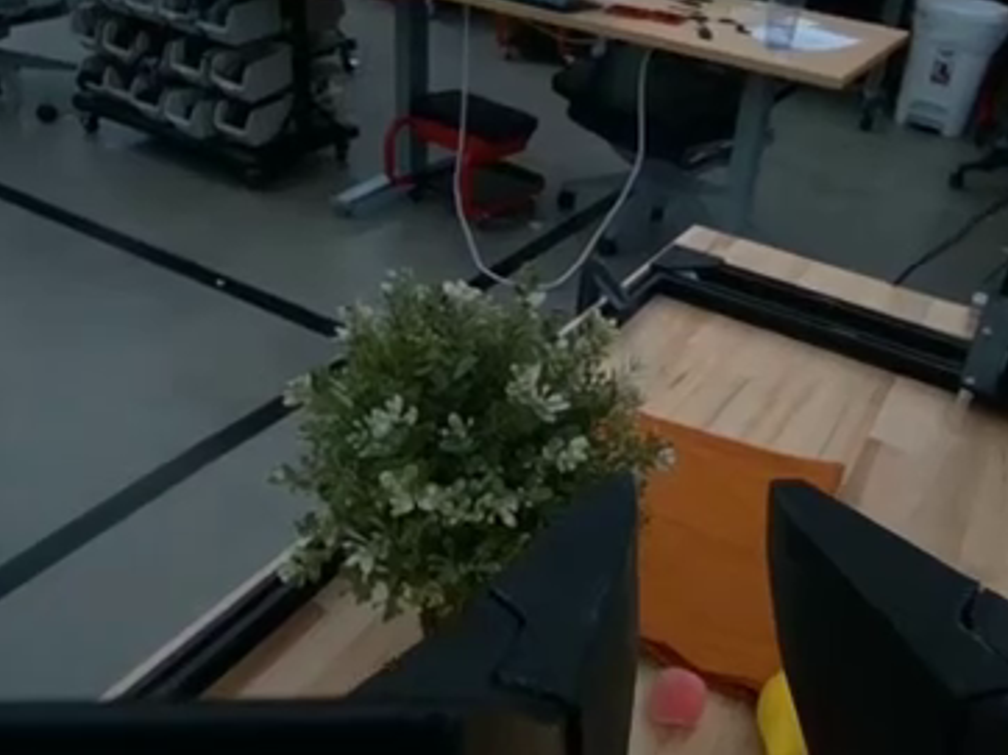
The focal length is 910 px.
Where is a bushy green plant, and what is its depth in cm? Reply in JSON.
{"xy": [458, 433], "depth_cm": 40.3}
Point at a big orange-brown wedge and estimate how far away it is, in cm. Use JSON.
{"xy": [719, 547], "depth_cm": 60.6}
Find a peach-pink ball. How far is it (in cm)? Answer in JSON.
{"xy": [678, 697], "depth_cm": 48.9}
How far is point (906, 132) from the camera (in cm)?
461.5
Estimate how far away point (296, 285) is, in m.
2.64
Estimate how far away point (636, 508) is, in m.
0.10
